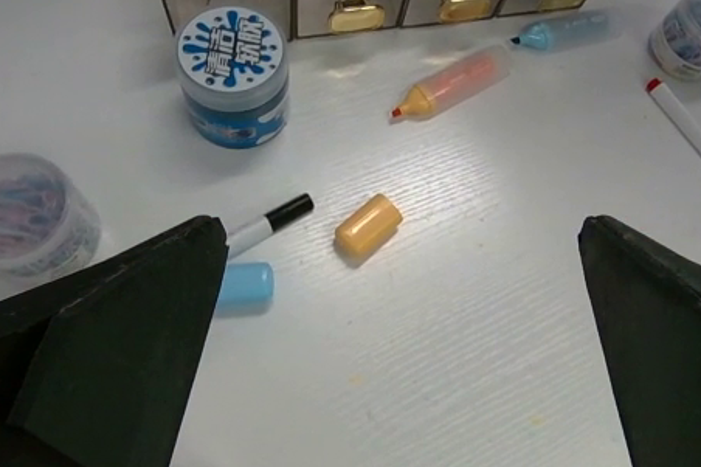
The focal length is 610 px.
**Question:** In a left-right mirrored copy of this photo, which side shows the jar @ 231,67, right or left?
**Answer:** right

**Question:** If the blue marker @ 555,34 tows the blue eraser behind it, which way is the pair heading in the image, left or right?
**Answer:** right

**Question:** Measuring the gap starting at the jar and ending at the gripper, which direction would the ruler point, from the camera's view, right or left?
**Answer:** right

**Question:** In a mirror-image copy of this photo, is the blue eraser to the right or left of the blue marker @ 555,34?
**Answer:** right

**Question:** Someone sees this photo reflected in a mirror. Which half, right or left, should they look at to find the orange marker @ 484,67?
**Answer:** left

